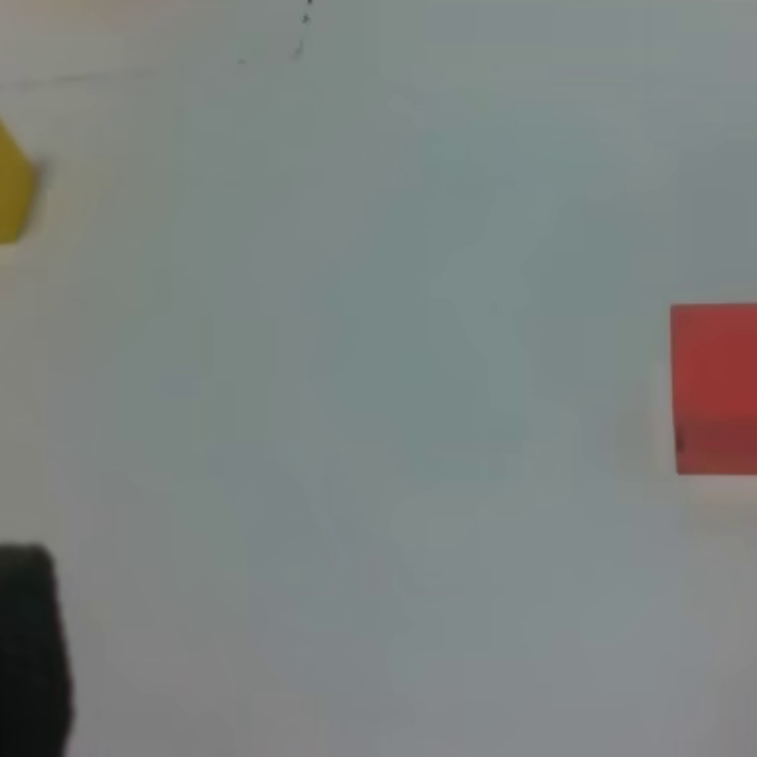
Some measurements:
Q: to avoid bumping into the red block at x=738, y=353, should the gripper go left or right?
A: left
Q: Does moving the gripper forward 11 cm result in the fingertips passing the red block at x=738, y=353?
A: no
